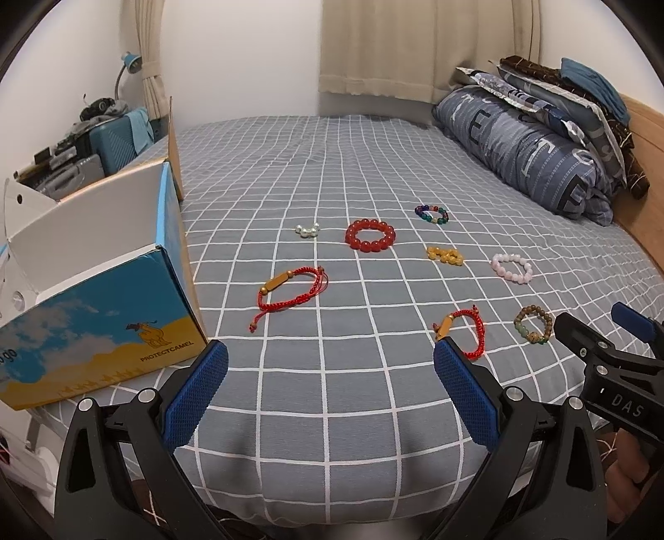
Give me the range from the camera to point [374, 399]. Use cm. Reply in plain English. The distance from the camera to point [374, 399] is 17.0 centimeters.
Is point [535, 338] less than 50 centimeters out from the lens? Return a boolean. True
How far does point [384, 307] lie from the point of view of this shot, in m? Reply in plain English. Looking through the camera, point [384, 307] is about 0.248 meters away.
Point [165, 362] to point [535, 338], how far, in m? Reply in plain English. As the crow flies, point [165, 362] to point [535, 338] is 0.363 meters.
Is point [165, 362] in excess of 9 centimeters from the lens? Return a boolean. True
